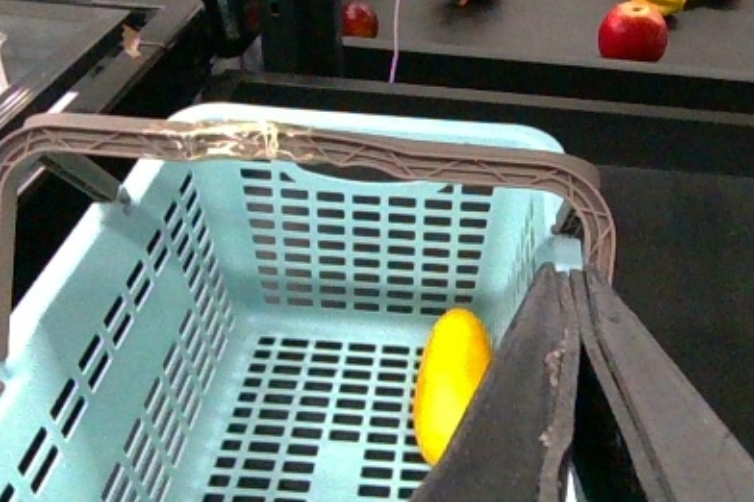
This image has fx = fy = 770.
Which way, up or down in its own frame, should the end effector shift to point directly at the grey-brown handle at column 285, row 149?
In the end effector's frame, pointing straight at the grey-brown handle at column 285, row 149 requires the gripper to move down.
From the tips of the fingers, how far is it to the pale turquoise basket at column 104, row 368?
Something like 0.414 m.
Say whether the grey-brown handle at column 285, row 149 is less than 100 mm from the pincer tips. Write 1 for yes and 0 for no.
0
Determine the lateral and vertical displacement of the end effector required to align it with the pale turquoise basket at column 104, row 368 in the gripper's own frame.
Shift 0.225 m to the left and 0.258 m down.
